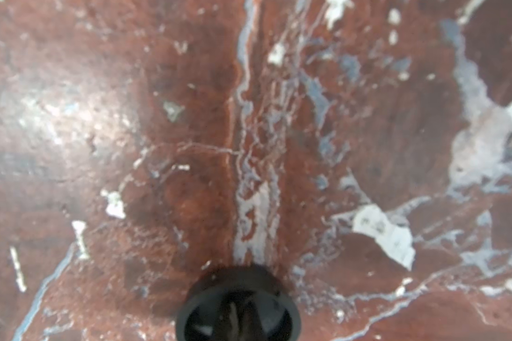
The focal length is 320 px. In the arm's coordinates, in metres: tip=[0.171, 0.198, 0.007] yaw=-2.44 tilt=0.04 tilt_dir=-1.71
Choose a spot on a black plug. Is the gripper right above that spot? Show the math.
Black plug: at (194, 309)
Spot straight below the gripper: (236, 308)
Error right in the image ≈ -0.013 m
Error up in the image ≈ 0.008 m
Image right, in the arm's axes = (cos(yaw), sin(yaw)) = (cos(-2.44), sin(-2.44)) = (-0.764, -0.645)
Image up, in the arm's axes = (-sin(yaw), cos(yaw)) = (0.645, -0.764)
Move = error right × image right + error up × image up = -0.013 × (-0.764, -0.645) + 0.008 × (0.645, -0.764) = (0.015, 0.002) m
New position = tip + move = (0.171, 0.198) + (0.015, 0.002) = (0.186, 0.200) m
Length of the move = √(0.015² + 0.002²) = 0.015 m
Lined up (within 0.02 m)? 0.015 < 0.02, so yes
